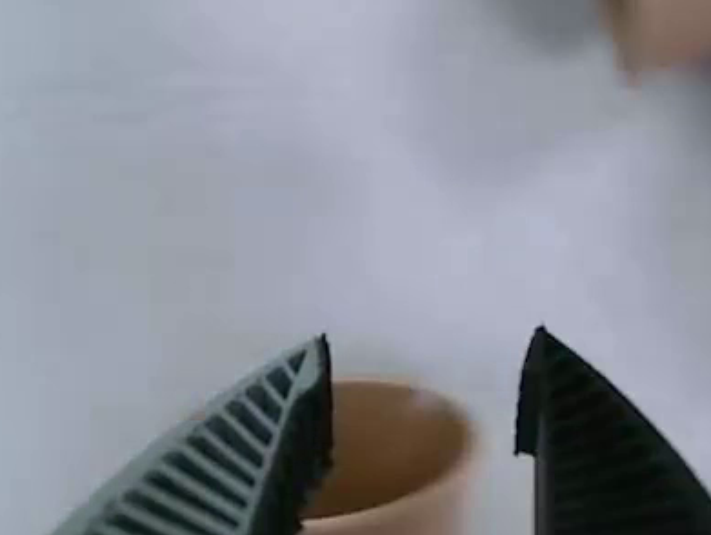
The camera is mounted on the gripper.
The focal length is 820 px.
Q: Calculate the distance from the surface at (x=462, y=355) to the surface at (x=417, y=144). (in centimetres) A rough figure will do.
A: Approximately 5 cm.
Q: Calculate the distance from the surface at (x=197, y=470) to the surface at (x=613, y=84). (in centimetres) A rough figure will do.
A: Approximately 13 cm.
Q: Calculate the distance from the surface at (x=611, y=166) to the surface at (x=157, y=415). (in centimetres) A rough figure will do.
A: Approximately 14 cm.
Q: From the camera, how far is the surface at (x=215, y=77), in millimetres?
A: Roughly 207 mm from the viewpoint.
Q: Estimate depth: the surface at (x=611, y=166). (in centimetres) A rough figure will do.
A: Roughly 19 cm.
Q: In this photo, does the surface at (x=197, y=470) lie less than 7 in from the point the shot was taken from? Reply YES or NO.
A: YES
